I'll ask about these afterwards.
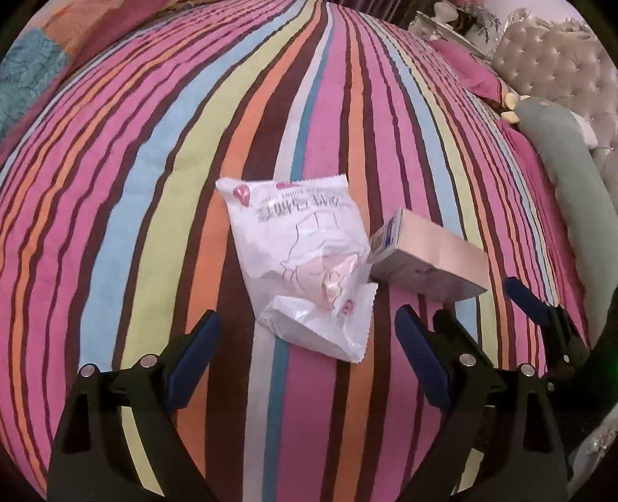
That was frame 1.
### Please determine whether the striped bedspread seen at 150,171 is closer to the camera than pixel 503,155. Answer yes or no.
yes

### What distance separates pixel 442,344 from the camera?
Roughly 7.5 cm from the viewpoint.

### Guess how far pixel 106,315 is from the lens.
About 10.6 cm.

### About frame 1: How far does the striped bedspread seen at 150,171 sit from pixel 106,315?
Looks like 10.7 cm.

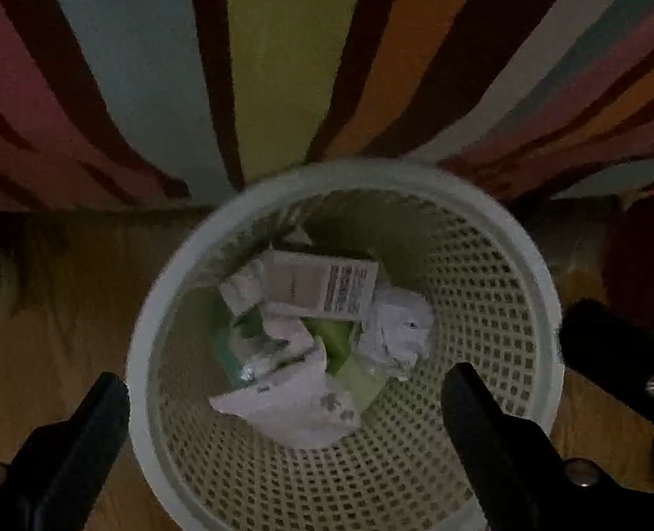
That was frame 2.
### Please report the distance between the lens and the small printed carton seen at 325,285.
35.1 cm.

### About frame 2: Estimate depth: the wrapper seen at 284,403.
It's 32.7 cm away.

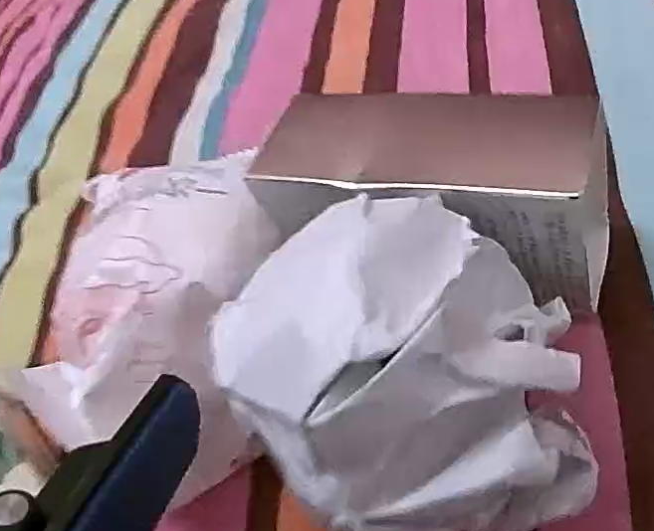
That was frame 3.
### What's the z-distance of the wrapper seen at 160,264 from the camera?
14.1 cm from the camera.

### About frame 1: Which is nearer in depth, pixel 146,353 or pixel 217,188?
pixel 146,353

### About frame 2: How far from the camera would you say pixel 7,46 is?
I'd estimate 8.4 cm.

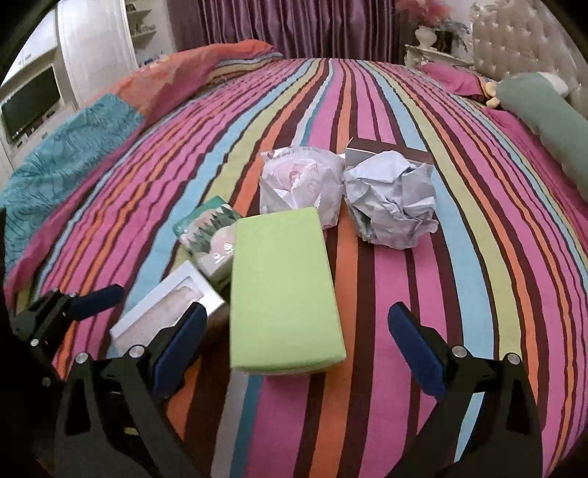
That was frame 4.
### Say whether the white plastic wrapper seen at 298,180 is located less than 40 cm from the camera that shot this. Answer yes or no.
yes

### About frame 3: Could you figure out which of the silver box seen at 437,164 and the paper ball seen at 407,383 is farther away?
Probably the silver box.

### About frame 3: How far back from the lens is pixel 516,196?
The depth is 10.8 cm.

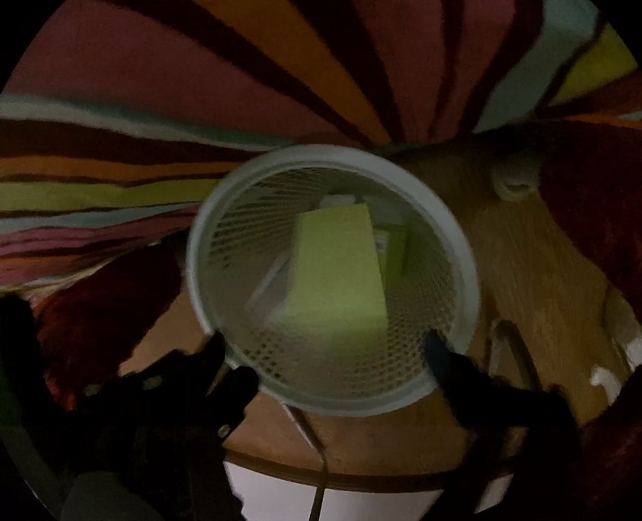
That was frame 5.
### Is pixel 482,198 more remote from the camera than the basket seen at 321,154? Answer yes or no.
yes

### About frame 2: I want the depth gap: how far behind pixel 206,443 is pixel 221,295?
About 7.1 cm.

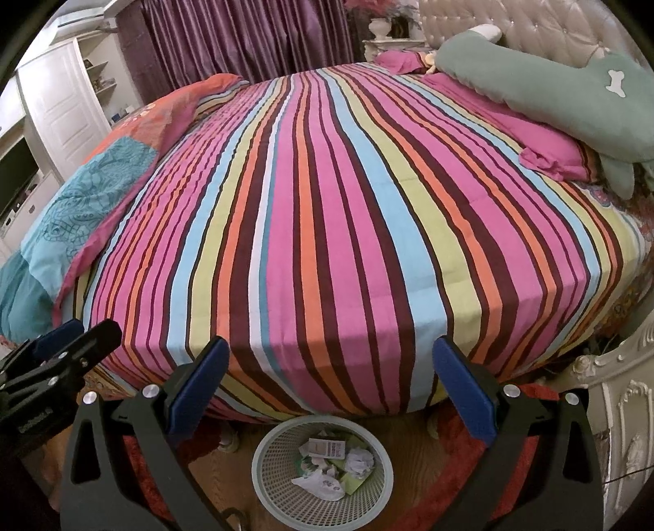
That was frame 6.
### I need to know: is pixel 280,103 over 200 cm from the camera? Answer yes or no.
no

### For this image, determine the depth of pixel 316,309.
About 22.8 cm.

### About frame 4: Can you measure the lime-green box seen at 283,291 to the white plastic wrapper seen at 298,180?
About 9.3 cm apart.

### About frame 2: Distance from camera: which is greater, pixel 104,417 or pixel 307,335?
That's pixel 307,335.

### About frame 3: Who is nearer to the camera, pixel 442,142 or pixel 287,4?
That would be pixel 442,142.

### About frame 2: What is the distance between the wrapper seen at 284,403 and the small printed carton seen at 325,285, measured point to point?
Best guess: 8.9 cm.

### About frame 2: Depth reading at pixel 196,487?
24.9 cm from the camera.

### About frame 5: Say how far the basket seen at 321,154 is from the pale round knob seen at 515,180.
About 29.6 cm.

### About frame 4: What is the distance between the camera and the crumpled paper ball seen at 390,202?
Roughly 13.2 cm.

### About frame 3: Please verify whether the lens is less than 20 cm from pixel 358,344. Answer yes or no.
yes

